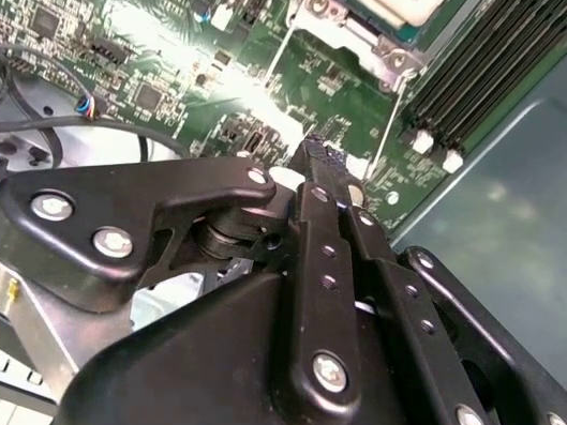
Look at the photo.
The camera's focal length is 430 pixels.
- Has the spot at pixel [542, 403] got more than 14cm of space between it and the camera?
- Nope
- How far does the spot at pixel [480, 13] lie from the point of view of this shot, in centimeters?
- About 19.2cm
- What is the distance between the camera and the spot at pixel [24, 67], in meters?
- About 0.215m
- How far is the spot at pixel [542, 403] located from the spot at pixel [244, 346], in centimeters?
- About 6.3cm
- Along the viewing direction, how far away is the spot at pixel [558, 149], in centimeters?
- About 18.3cm
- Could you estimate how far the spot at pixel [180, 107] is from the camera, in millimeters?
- About 225mm
